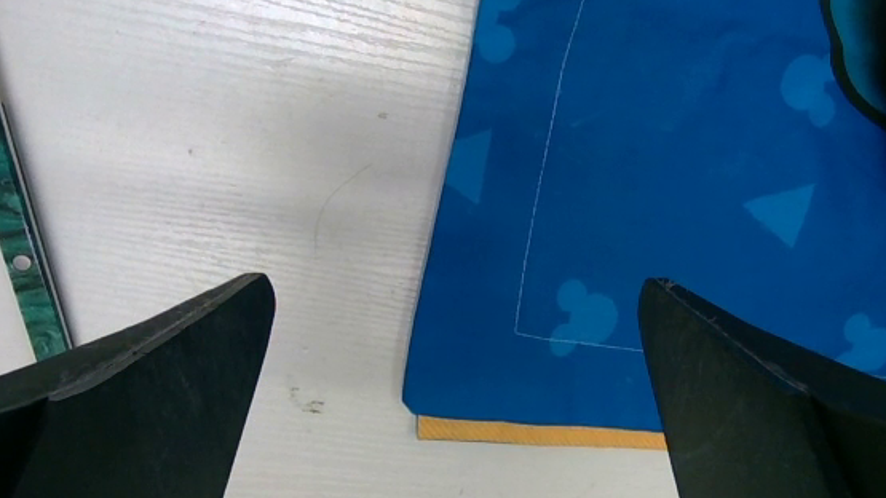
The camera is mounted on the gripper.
> In the approach direction, what's the distance between the fingertips and the green-handled fork at x=11, y=225?
58 mm.
> Lateral offset, tool tip to the green-handled fork at x=11, y=225?
165 mm left.
